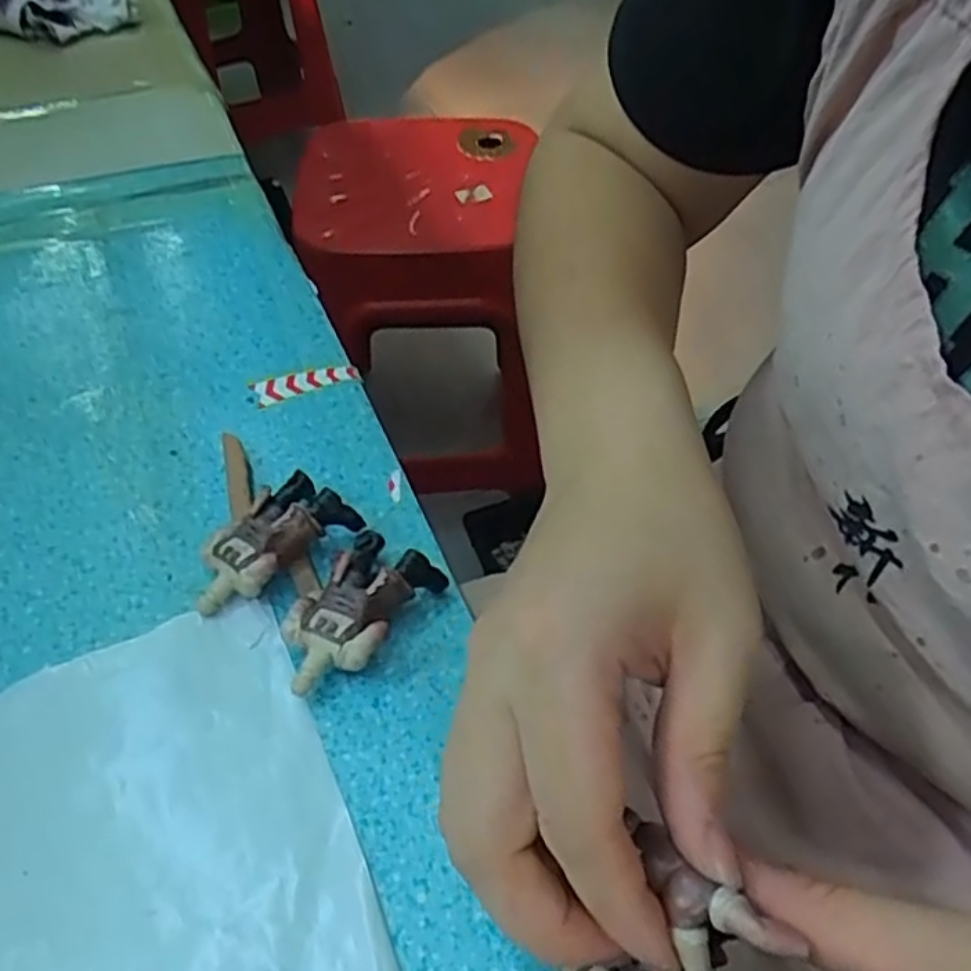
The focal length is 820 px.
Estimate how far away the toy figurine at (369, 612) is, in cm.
27.5
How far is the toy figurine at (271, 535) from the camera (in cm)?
28.9
